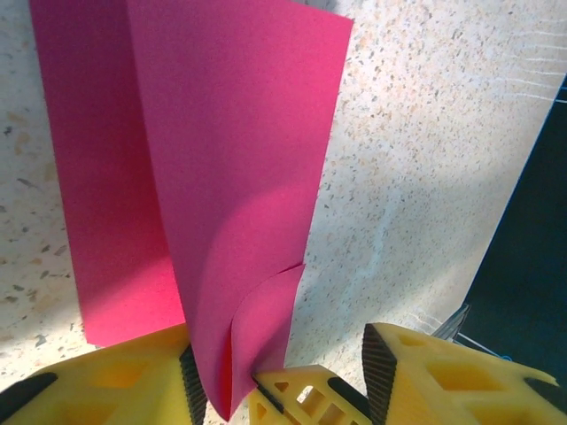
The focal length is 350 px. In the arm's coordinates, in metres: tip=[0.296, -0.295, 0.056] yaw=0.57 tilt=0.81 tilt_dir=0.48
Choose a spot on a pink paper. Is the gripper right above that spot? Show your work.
Pink paper: at (128, 297)
Where the gripper would land: (208, 275)
Gap right in the picture ≈ -0.024 m
Gap up in the picture ≈ 0.003 m
Picture right, in the arm's axes = (cos(yaw), sin(yaw)) = (cos(0.57), sin(0.57)) = (0.842, 0.540)
Picture up, in the arm's axes = (-sin(yaw), cos(yaw)) = (-0.540, 0.842)
Move = gap right × picture right + gap up × picture up = -0.024 × (0.842, 0.540) + 0.003 × (-0.540, 0.842) = (-0.022, -0.010) m
New position = tip + move = (0.296, -0.295) + (-0.022, -0.010) = (0.274, -0.305) m
Distance to move = √((-0.022)² + (-0.010)²) = 0.024 m
Lined up (within 0.02 m)? 0.024 ≥ 0.02, so no
